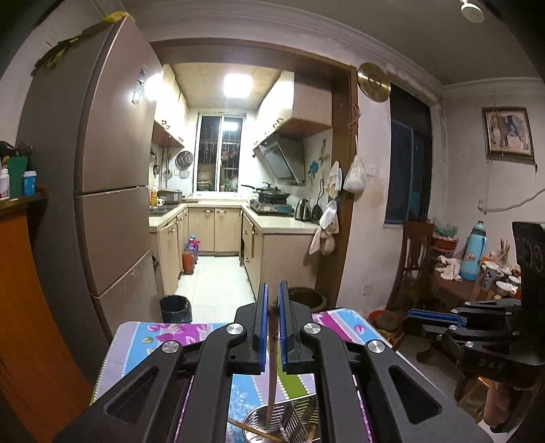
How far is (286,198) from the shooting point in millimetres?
2230

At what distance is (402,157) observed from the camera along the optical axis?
153.2cm

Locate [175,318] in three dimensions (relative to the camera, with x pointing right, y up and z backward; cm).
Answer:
(-66.3, -59.5, -124.9)

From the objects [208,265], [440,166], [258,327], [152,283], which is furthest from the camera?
[208,265]

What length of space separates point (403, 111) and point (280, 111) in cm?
119.0

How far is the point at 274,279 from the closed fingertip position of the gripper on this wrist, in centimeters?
163.1

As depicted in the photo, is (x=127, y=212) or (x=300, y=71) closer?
(x=127, y=212)

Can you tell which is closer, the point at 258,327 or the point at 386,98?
the point at 258,327

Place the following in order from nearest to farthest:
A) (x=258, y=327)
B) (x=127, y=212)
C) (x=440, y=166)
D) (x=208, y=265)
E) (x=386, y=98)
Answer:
(x=258, y=327) → (x=127, y=212) → (x=386, y=98) → (x=440, y=166) → (x=208, y=265)

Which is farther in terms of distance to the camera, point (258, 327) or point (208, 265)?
point (208, 265)

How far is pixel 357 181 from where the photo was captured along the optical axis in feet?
4.279

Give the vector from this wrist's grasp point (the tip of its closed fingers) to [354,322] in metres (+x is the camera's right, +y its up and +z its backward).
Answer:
(0.268, -0.259, -0.472)

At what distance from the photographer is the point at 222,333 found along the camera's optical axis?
0.077m

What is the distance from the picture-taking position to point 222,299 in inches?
77.26

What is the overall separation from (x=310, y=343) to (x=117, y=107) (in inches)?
34.80

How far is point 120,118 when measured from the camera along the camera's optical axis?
0.558 m

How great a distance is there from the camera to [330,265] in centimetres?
162.6

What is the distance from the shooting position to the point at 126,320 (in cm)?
67.5

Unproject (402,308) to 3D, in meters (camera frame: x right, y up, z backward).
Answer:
(1.243, -0.728, -1.615)

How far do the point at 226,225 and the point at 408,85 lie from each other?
9.402ft

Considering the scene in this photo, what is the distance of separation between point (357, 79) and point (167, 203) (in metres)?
2.566

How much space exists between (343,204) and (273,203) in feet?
2.990

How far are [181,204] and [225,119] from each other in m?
1.607

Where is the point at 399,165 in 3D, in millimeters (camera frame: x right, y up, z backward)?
(1118, 585, -1533)

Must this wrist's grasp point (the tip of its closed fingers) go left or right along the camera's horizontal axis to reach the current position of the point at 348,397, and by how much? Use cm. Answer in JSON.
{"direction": "right", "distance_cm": 2.2}

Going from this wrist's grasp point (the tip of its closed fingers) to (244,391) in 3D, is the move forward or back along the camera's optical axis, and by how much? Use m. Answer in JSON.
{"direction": "forward", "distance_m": 0.215}

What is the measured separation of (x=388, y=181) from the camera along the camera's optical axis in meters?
1.454
